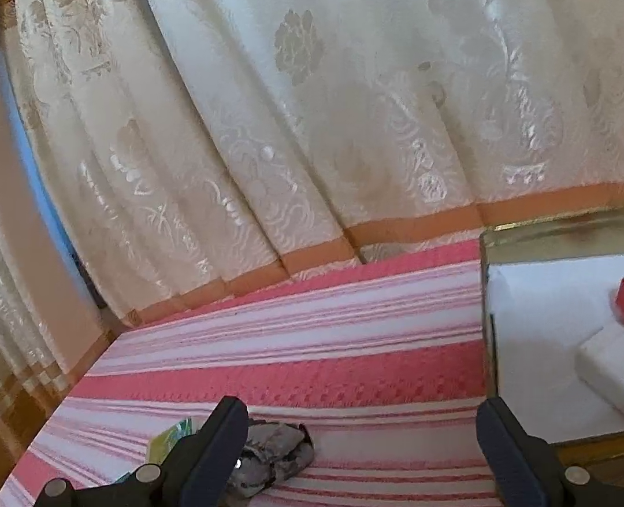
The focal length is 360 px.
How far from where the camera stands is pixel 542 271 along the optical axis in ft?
0.78

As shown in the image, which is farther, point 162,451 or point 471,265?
point 471,265

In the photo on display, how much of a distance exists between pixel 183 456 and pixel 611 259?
309 mm

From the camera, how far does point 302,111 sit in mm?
394

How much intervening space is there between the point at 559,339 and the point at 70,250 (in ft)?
2.41

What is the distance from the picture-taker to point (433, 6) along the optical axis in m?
0.28

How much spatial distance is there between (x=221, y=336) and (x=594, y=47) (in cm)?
53.8

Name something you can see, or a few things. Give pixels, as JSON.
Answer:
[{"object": "gold tin box", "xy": [490, 347]}]

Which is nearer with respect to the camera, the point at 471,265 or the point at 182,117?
the point at 471,265

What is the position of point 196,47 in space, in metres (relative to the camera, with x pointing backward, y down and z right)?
(-0.335, -0.232, -0.134)

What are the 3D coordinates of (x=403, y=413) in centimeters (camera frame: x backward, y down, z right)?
(-19.3, 9.6, 5.4)

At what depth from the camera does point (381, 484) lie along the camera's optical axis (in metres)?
0.15

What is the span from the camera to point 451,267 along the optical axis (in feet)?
1.08

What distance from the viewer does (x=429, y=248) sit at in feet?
1.26

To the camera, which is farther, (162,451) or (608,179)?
(608,179)

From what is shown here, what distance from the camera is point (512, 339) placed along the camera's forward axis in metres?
0.20

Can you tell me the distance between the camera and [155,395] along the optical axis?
34.0 cm

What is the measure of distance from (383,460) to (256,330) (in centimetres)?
23.4
